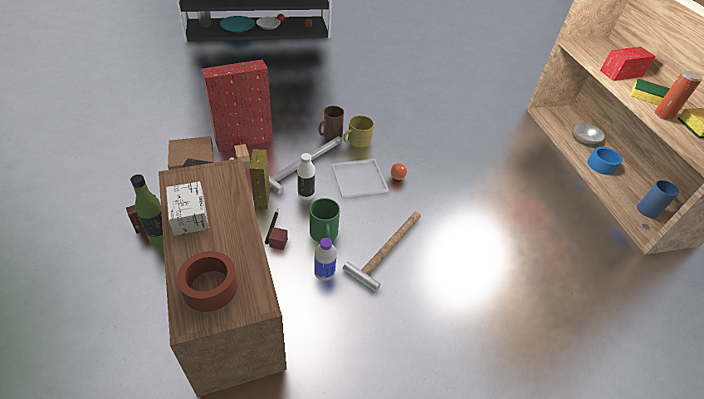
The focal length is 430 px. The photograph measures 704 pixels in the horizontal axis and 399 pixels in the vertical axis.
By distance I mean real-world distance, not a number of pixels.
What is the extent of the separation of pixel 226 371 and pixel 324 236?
45.6cm

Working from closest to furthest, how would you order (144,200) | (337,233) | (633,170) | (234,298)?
(234,298) → (144,200) → (337,233) → (633,170)

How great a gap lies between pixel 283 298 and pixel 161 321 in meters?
0.298

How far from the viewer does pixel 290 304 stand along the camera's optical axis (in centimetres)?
110.6

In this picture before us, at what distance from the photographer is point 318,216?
1281mm

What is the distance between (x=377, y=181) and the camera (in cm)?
143.9

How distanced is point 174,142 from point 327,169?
0.524 m

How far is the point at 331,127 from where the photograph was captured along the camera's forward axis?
153.6 cm

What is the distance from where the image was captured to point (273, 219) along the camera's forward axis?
50.41 inches

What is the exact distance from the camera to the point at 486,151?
1598mm

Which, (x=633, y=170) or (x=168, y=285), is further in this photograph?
(x=633, y=170)

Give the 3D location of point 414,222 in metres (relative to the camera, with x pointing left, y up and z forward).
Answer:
(-0.191, -0.070, 1.307)

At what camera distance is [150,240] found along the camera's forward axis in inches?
46.82

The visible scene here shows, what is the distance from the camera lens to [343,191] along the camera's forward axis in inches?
54.92

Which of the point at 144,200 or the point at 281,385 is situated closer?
the point at 281,385

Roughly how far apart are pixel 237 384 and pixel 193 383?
10.8cm

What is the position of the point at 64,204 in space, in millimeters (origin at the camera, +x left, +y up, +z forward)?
(855, -14, 1276)
